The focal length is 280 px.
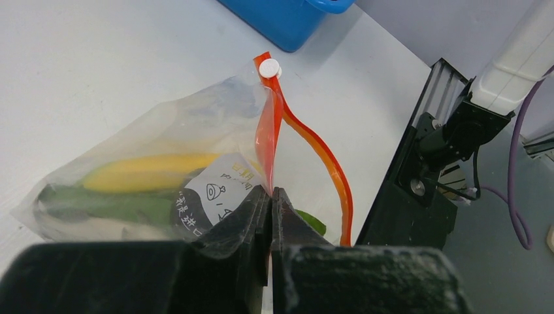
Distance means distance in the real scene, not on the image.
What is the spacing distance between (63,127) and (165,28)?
0.655 ft

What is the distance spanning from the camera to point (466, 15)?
598mm

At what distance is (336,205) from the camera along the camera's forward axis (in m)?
0.40

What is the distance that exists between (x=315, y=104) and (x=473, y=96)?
221mm

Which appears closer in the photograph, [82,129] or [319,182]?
[82,129]

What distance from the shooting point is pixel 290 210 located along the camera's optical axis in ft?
0.36

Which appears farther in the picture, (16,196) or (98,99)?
(98,99)

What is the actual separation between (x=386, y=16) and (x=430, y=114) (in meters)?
0.27

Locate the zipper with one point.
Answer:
(320, 154)

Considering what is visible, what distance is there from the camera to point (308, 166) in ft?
1.33

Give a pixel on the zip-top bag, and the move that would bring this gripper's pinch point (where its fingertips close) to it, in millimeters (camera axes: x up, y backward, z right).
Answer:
(130, 140), offset (39, -171, -166)

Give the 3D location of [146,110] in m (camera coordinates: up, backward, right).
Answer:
(0.062, -0.347, -0.165)

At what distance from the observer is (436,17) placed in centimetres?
62.3

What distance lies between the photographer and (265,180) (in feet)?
0.46

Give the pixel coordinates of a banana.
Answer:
(150,171)

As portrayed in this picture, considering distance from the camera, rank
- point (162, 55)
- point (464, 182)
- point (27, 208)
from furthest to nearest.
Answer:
point (464, 182) > point (162, 55) > point (27, 208)

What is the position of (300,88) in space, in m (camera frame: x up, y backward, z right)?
(0.117, -0.462, 0.033)

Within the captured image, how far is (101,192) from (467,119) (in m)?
0.47

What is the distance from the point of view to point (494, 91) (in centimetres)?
37.1

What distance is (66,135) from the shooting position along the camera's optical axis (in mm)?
303
